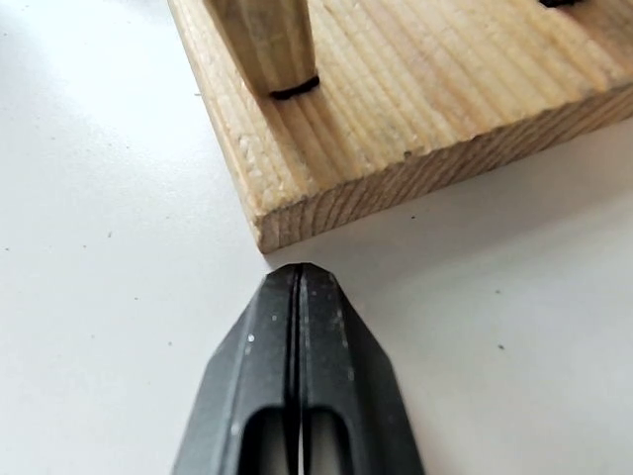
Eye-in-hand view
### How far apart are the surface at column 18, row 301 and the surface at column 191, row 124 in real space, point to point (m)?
about 0.083 m

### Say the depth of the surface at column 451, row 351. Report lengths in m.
about 0.088 m

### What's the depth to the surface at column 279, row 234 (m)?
about 0.090 m

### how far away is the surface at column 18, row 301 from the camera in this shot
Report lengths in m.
about 0.095 m

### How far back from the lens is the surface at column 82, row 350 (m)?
about 0.090 m

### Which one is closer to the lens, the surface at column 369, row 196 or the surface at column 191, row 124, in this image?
the surface at column 369, row 196

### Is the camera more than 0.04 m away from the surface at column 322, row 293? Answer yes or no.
yes

